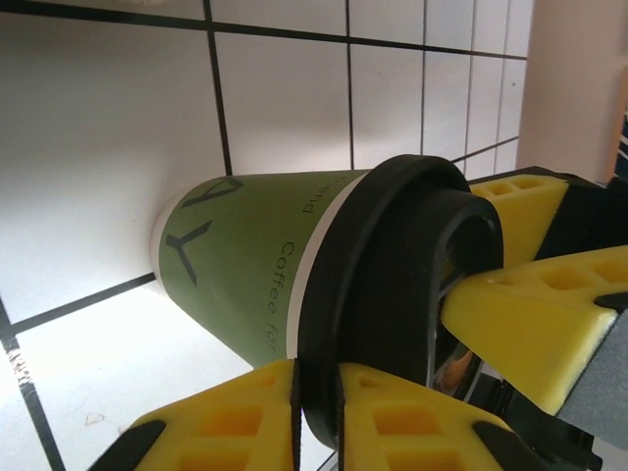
lens-to-spot at pixel x=78, y=336 distance:
5.8 inches
distance from camera to the spot at pixel x=584, y=151:
21.5 inches
the spot at pixel x=523, y=81/the spot at pixel x=512, y=195 farther from lens:
the spot at pixel x=523, y=81
